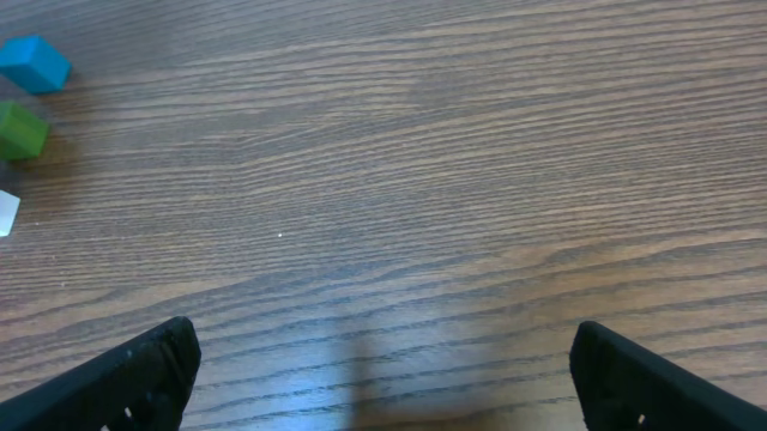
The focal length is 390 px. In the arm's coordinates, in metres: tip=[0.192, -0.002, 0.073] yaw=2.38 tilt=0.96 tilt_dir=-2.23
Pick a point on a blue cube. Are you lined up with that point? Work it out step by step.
Blue cube: at (30, 62)
Going straight down, the gripper lands at: (409, 372)
Offset right in the picture ≈ -0.260 m
Offset up in the picture ≈ 0.196 m
Picture right, in the arm's axes = (cos(yaw), sin(yaw)) = (cos(2.38), sin(2.38)) = (-0.724, 0.690)
Picture up, in the arm's axes = (-sin(yaw), cos(yaw)) = (-0.690, -0.724)
Move = offset right · picture right + offset up · picture up = -0.260 · (-0.724, 0.690) + 0.196 · (-0.690, -0.724) = (0.053, -0.321) m
New position = tip + move = (0.192, -0.002) + (0.053, -0.321) = (0.245, -0.323) m
Length of the move = √(0.053² + (-0.321)²) = 0.325 m
Lined up (within 0.02 m)? 0.325 ≥ 0.02, so no
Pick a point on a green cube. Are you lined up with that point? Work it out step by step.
Green cube: at (18, 129)
Going straight down, the gripper lands at: (409, 372)
Offset right in the picture ≈ -0.248 m
Offset up in the picture ≈ 0.141 m
Picture right, in the arm's axes = (cos(yaw), sin(yaw)) = (cos(2.38), sin(2.38)) = (-0.724, 0.690)
Picture up, in the arm's axes = (-sin(yaw), cos(yaw)) = (-0.690, -0.724)
Move = offset right · picture right + offset up · picture up = -0.248 · (-0.724, 0.690) + 0.141 · (-0.690, -0.724) = (0.082, -0.273) m
New position = tip + move = (0.192, -0.002) + (0.082, -0.273) = (0.274, -0.275) m
Length of the move = √(0.082² + (-0.273)²) = 0.285 m
Lined up (within 0.02 m)? 0.285 ≥ 0.02, so no
